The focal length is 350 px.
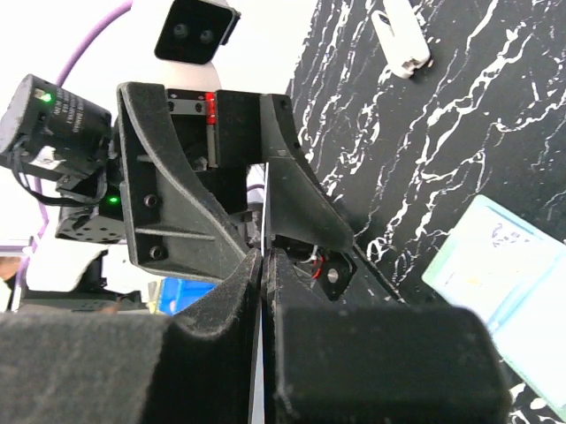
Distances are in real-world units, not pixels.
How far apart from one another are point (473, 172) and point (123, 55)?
54.2cm

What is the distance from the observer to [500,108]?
31.4 centimetres

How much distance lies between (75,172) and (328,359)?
0.859 feet

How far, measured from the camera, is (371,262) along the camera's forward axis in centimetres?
43.9

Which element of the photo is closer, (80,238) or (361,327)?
(361,327)

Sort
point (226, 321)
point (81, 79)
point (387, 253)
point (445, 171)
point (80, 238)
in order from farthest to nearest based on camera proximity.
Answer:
1. point (81, 79)
2. point (387, 253)
3. point (445, 171)
4. point (80, 238)
5. point (226, 321)

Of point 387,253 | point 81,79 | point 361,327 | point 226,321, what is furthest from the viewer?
point 81,79

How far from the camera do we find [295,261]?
506 mm

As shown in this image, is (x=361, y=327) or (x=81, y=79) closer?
(x=361, y=327)

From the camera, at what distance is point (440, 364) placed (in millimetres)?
30

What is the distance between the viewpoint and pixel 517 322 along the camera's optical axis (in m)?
0.28

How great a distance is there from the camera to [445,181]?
357 millimetres

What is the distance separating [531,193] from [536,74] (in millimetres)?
101

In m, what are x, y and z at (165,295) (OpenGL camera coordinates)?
(-0.316, -0.215, -0.929)

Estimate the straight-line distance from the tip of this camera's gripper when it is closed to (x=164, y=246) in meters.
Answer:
0.07

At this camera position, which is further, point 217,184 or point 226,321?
point 217,184

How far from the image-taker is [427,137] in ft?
1.25

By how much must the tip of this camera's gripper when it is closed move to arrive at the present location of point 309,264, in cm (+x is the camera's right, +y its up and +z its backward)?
(4.7, -5.8, -38.4)

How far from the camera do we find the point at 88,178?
27.3 cm

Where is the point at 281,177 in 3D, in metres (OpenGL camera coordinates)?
(-0.001, 0.027, -0.242)

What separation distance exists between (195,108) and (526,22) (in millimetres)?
299

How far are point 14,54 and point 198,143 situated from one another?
53.0 centimetres

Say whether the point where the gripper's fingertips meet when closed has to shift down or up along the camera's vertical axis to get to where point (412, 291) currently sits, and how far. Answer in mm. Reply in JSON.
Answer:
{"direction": "down", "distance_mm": 67}

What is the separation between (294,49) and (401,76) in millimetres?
311

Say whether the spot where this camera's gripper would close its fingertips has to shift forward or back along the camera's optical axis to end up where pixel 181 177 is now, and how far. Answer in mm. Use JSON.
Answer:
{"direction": "forward", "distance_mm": 20}

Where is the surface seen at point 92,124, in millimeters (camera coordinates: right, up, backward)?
(-127, 61, -229)

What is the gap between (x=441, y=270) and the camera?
346 millimetres
